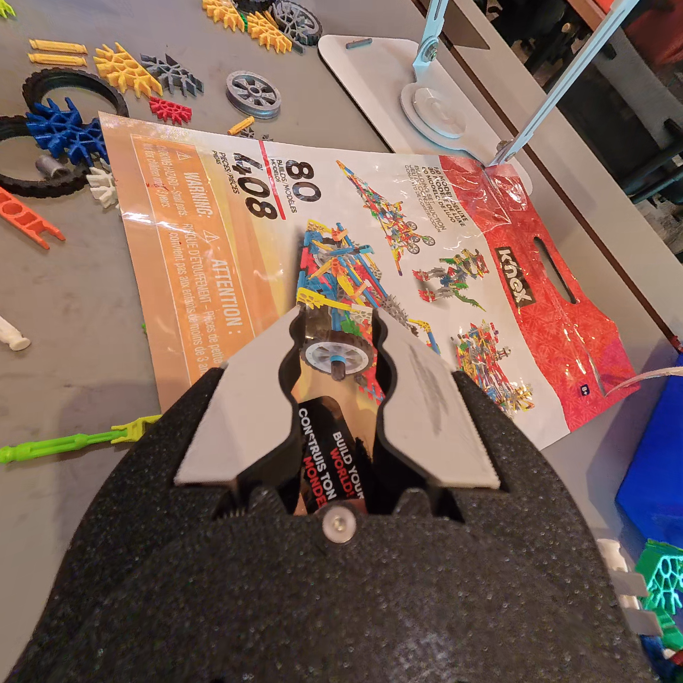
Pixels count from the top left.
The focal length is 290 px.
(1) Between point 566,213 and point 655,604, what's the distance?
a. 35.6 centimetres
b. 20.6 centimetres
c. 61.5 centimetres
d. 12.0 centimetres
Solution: a
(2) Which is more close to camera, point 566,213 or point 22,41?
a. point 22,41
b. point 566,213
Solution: a
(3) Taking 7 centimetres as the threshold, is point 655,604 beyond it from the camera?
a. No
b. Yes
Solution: b
